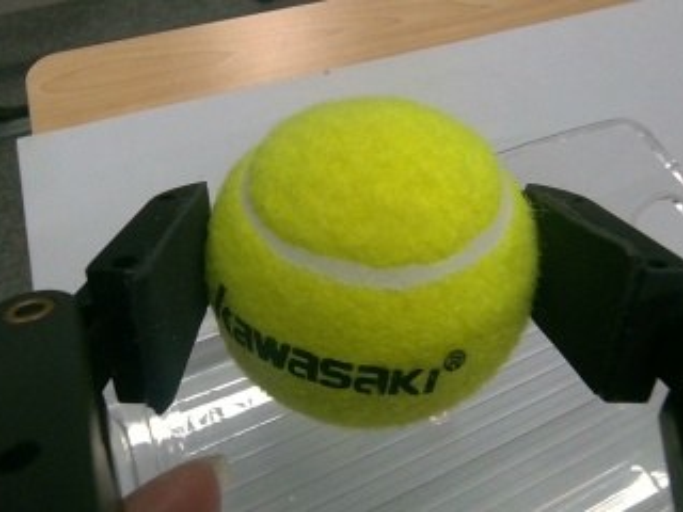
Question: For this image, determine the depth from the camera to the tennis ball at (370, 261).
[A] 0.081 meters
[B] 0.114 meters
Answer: A

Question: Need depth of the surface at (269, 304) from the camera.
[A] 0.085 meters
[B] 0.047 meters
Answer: A

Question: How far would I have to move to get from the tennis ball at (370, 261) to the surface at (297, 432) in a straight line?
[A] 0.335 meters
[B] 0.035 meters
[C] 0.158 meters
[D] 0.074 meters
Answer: C

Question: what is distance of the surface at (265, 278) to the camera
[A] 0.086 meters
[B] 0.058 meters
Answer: A

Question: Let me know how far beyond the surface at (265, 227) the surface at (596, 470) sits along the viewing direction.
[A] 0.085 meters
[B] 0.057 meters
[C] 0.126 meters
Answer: C

